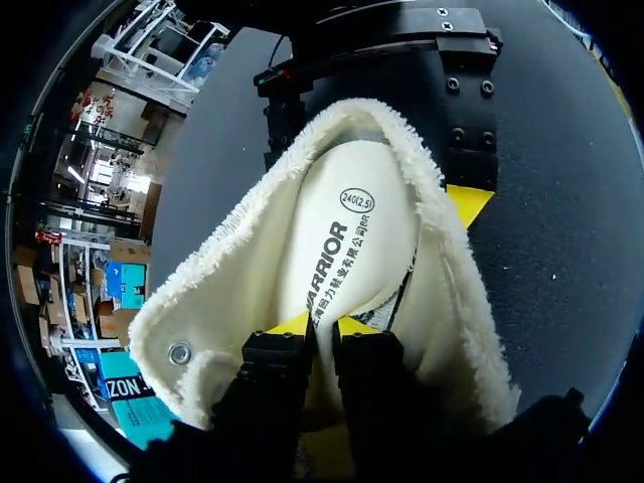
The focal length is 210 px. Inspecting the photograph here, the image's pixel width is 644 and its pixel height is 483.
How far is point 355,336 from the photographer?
0.076 m

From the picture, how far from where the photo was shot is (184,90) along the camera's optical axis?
1.799 metres

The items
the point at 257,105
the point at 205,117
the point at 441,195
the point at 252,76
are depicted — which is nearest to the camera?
the point at 441,195

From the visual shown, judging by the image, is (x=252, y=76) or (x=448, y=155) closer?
(x=448, y=155)

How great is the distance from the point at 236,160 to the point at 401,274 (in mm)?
177

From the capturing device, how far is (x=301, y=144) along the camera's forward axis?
0.293 feet

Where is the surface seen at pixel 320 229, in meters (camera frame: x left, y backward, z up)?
(0.002, -0.100, 0.003)

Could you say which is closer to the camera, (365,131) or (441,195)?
(441,195)

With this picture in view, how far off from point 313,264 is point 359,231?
0.088 feet

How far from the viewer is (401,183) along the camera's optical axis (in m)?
0.087

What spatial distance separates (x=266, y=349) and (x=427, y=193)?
3.24 inches

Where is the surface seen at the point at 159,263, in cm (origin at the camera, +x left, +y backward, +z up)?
(27.9, -28.0, -4.6)

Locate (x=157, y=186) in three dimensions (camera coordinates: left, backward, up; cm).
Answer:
(138.8, -134.1, 41.1)

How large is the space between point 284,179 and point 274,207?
14 mm

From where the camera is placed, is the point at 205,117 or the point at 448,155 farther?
the point at 205,117

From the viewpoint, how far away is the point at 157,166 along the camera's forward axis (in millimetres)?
2564

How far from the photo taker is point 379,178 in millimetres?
90

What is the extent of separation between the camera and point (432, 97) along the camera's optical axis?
3.96 inches

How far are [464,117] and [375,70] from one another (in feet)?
0.339

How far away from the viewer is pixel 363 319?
96 mm

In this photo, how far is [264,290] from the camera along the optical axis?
0.336 feet

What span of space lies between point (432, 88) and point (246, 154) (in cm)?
16.4

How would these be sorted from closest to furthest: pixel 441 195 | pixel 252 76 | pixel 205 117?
pixel 441 195, pixel 252 76, pixel 205 117
